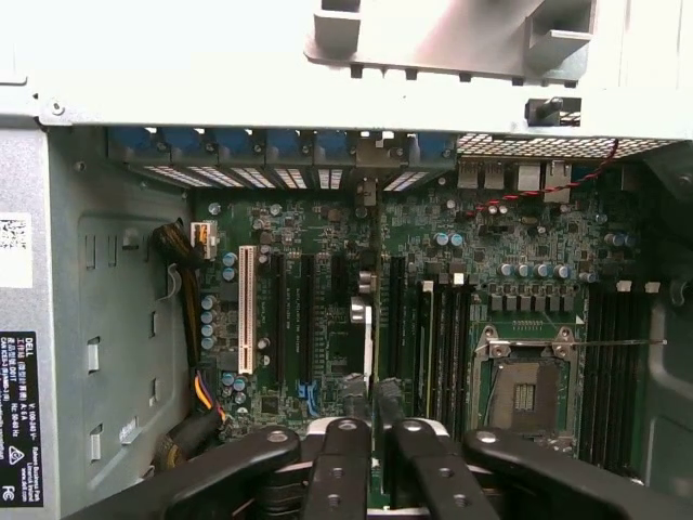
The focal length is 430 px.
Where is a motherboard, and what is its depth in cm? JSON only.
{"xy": [458, 293], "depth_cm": 29.4}
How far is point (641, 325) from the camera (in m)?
0.307
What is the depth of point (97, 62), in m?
0.300
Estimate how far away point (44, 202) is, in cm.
14.6
